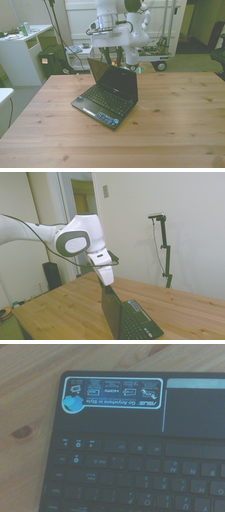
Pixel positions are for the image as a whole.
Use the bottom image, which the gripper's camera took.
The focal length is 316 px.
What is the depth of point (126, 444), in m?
0.33
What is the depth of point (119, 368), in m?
0.36
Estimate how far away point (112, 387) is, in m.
0.35
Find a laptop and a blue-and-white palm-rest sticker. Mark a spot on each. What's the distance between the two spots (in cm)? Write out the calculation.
Laptop: at (155, 489), depth ≈ 31.6 cm
Blue-and-white palm-rest sticker: at (111, 393), depth ≈ 34.7 cm
Offset in the image plane ≈ 11.0 cm
Depth offset = 34.7 - 31.6 = 3.1 cm
Total distance = √(offset in the image plane² + depth offset²) = √(11.0² + 3.1²) = 11.4 cm
